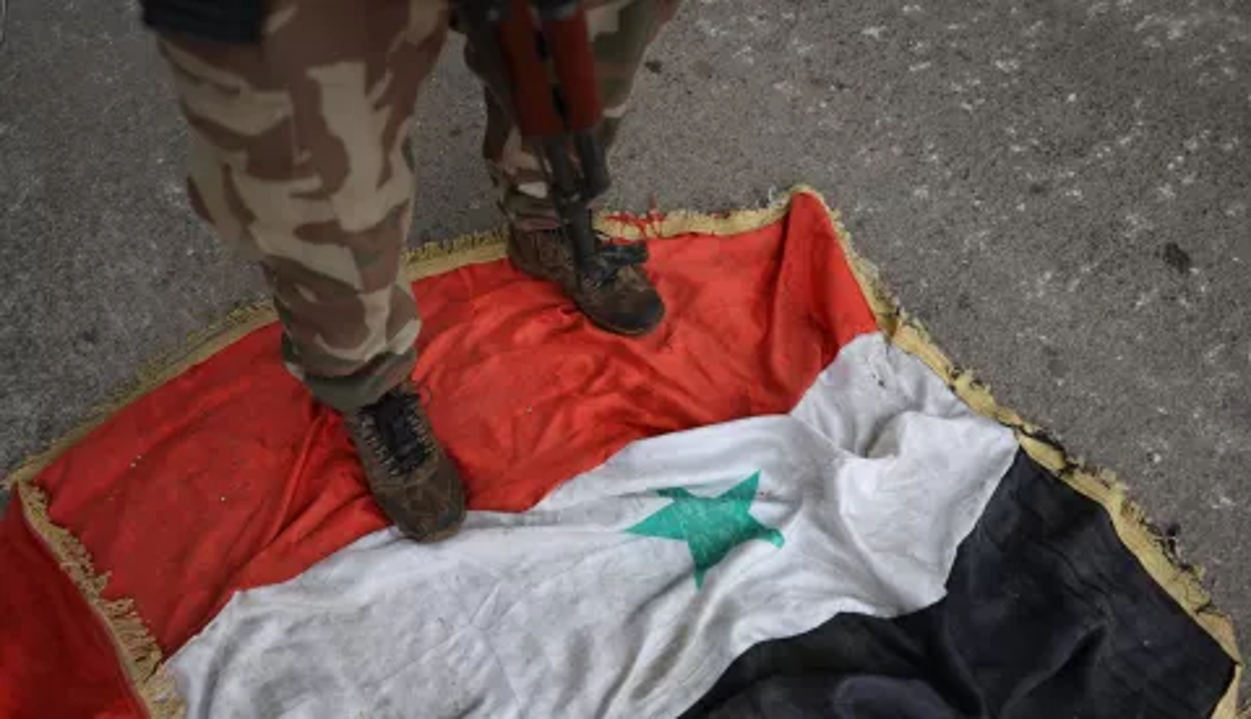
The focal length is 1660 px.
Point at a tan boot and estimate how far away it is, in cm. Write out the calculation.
Location: (592, 298)
Edge pixels: (509, 238), (663, 319)
Apparent span = sqrt((663 - 509)^2 + (319 - 238)^2) = 174 px
True span ≈ 27.5 cm
Distance from the camera = focal length * true span / apparent span = 1660 * 27.5 / 174 = 262.4 cm
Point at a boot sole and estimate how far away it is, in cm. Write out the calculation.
Location: (582, 311)
Edge pixels: (509, 261), (647, 334)
Apparent span = sqrt((647 - 509)^2 + (334 - 261)^2) = 156 px
True span ≈ 25.4 cm
Distance from the camera = focal length * true span / apparent span = 1660 * 25.4 / 156 = 270.3 cm
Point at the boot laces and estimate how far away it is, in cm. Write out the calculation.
Location: (400, 433)
Edge pixels: (389, 392), (410, 472)
Apparent span = sqrt((410 - 389)^2 + (472 - 392)^2) = 83 px
True span ≈ 12.1 cm
Distance from the camera = focal length * true span / apparent span = 1660 * 12.1 / 83 = 242.0 cm
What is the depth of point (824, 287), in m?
2.645
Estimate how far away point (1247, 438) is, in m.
2.587
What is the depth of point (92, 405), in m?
2.621
